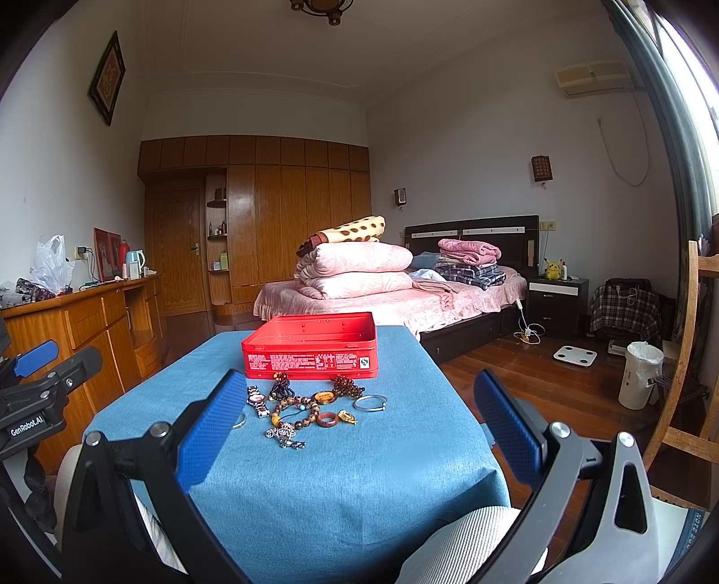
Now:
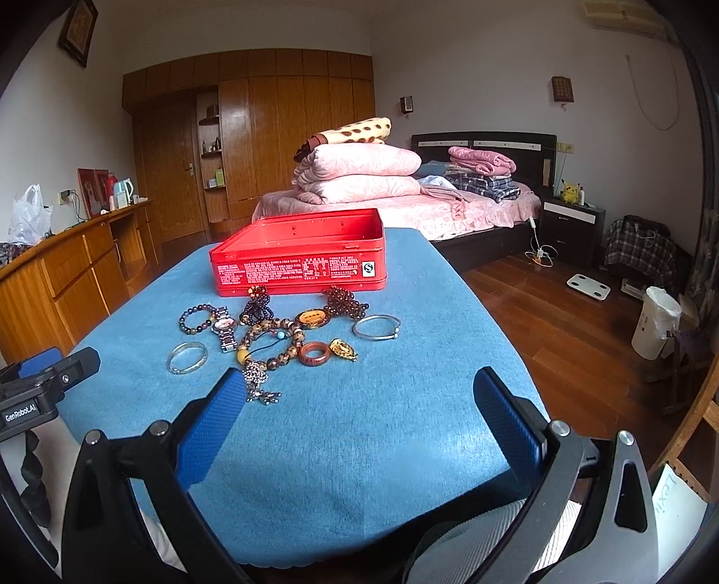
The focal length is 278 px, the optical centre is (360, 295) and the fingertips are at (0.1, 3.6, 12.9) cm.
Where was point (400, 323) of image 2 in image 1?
[387, 400]
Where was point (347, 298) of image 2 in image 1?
[349, 384]
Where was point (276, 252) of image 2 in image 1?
[295, 348]
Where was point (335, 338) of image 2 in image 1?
[341, 409]
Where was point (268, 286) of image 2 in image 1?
[288, 373]
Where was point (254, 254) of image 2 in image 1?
[277, 348]
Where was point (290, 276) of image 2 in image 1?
[306, 366]
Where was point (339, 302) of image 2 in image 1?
[343, 386]
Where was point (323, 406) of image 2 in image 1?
[335, 449]
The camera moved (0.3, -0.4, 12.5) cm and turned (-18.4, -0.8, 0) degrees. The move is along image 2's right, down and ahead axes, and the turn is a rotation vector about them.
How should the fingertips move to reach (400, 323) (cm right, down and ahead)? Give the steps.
Match in image 1: (387, 400)
Lens distortion: too large to triangulate
Depth ≈ 27.3 cm
Right of the camera = (x - centre x) × depth / focal length = (400 - 360) × 27.3 / 278 = 3.9 cm
Down from the camera = (y - centre y) × depth / focal length = (323 - 295) × 27.3 / 278 = 2.7 cm
From the fingertips = (right, down, depth) - fingertips = (3.9, 2.7, 27.3) - (0.1, 3.6, 12.9) = (3.8, -0.9, 14.4) cm
Between the fingers? no
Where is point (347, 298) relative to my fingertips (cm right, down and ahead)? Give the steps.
Match in image 1: (349, 384)
Lens distortion: small
Corrected for the turn = (349, 384) rotated by (18.4, 0.8, 0) degrees = (353, 292)
Parallax in x = 353 - 347 = 6 px, too small to triangulate
Depth ≈ 31.5 cm
Right of the camera = (x - centre x) × depth / focal length = (347 - 360) × 31.5 / 278 = -1.5 cm
Down from the camera = (y - centre y) × depth / focal length = (298 - 295) × 31.5 / 278 = 0.3 cm
From the fingertips = (right, down, depth) - fingertips = (-1.5, 0.3, 31.5) - (0.1, 3.6, 12.9) = (-1.6, -3.3, 18.6) cm
Between the fingers? no
